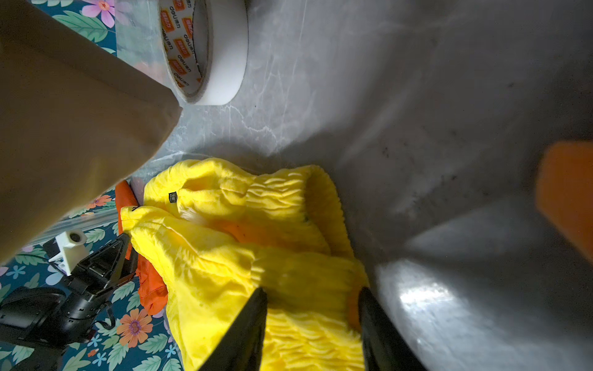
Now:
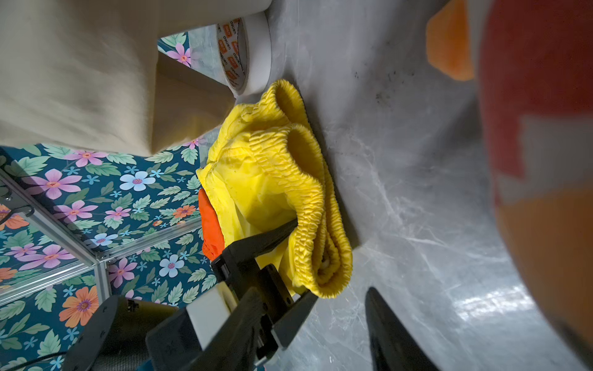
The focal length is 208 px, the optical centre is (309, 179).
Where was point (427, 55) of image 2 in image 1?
[522, 182]
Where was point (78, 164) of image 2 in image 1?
out of view
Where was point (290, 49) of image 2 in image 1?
[279, 67]
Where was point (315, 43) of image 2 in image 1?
[325, 77]
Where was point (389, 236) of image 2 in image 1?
hidden
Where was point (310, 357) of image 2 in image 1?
out of view
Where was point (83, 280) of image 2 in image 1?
out of view
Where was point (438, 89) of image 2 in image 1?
[525, 233]
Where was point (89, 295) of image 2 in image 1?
out of view
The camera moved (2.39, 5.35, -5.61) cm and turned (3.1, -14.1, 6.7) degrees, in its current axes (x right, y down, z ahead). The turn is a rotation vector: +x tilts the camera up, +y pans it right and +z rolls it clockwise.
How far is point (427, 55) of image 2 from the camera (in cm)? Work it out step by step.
In image 1: (522, 182)
Lens distortion: small, but non-square pixels can throw off triangulation
Depth ~ 10.5 cm
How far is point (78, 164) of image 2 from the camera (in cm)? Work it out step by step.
In image 1: out of view, so can't triangulate
Depth ~ 52.3 cm
